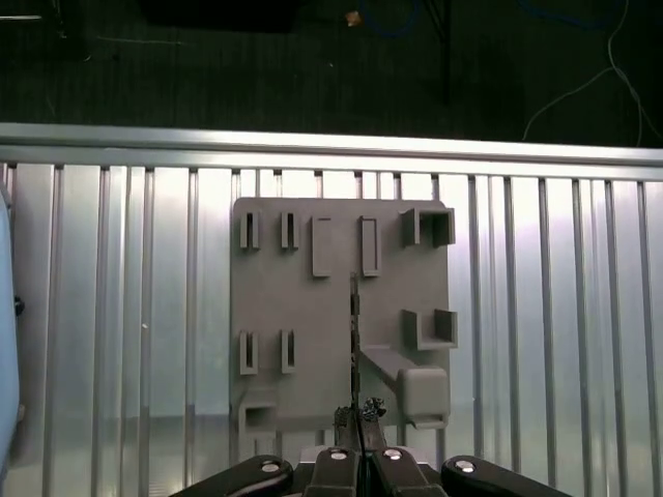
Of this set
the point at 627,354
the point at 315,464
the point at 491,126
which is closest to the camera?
the point at 315,464

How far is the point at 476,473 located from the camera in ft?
0.338

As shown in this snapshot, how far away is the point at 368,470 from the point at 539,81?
1558 millimetres

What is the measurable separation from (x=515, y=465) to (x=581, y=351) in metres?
0.136

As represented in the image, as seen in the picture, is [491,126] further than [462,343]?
Yes

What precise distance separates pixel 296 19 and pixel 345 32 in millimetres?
155

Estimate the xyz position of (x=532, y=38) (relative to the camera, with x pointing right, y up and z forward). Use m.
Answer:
(0.685, 0.728, 1.372)

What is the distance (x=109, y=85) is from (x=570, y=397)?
1.314 meters

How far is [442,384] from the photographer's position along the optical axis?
0.844 feet

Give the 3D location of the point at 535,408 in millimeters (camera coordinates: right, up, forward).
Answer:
(209, -158, 415)

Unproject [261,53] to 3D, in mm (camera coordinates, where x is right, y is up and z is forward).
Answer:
(-206, 603, 1226)

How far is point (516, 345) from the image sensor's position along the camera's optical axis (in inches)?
16.41

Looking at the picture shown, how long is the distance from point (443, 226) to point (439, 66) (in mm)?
1117

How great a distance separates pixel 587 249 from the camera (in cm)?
43.5

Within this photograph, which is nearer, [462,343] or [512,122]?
[462,343]

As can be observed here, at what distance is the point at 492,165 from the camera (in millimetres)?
427

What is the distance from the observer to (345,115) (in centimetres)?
125.1

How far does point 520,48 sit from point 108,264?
4.840ft

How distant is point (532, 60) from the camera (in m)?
1.365

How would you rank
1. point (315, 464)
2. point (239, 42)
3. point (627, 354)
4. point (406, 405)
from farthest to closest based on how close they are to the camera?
1. point (239, 42)
2. point (627, 354)
3. point (406, 405)
4. point (315, 464)

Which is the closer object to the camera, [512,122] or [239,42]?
[239,42]

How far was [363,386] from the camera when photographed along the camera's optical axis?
0.390 meters

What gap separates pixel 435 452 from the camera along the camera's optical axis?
15.74 inches
